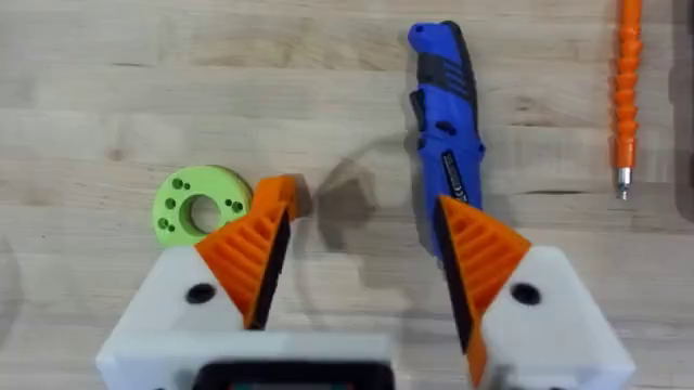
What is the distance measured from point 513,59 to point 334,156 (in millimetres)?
182

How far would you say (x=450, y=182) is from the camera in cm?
31.6

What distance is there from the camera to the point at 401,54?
35.7 cm

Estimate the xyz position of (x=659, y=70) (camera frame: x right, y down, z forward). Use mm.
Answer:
(271, -104, 348)

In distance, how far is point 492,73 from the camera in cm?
35.4

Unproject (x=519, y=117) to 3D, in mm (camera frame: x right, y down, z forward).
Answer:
(150, -64, 354)

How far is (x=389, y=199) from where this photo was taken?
36.3cm

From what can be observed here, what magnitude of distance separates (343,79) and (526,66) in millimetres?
164

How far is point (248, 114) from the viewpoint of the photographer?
366 millimetres

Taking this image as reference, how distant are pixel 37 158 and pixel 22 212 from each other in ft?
0.179

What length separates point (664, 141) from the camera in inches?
13.76

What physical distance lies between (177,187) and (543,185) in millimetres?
329

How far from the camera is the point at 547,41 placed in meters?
0.351

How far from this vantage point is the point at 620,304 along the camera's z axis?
35.7 centimetres

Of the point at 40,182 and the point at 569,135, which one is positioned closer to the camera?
the point at 569,135

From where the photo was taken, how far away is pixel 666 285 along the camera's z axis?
354 mm

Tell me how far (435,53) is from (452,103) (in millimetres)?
43

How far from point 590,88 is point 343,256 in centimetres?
26.7

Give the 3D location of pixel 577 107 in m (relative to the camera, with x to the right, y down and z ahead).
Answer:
(0.200, -0.073, 0.352)

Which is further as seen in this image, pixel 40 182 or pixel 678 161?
pixel 40 182
